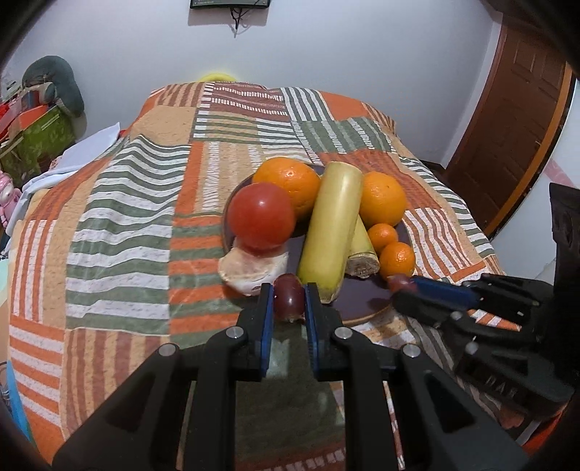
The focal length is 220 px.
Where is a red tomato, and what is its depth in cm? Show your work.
Pixel: (260, 211)
Endpoints: (248, 185), (274, 248)
Span in the image = √((274 - 248)² + (248 - 185)²) = 68 px
Physical span ≈ 4.7 cm
Distance from the camera = focal length · physical span / span in the image = 220 · 4.7 / 68 = 15.2 cm
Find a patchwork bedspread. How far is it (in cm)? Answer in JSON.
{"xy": [113, 257], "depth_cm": 15.1}
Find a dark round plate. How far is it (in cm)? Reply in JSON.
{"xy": [361, 300], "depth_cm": 17.5}
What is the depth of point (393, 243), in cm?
18.3
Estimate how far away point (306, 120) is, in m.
0.457
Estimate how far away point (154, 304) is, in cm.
14.3
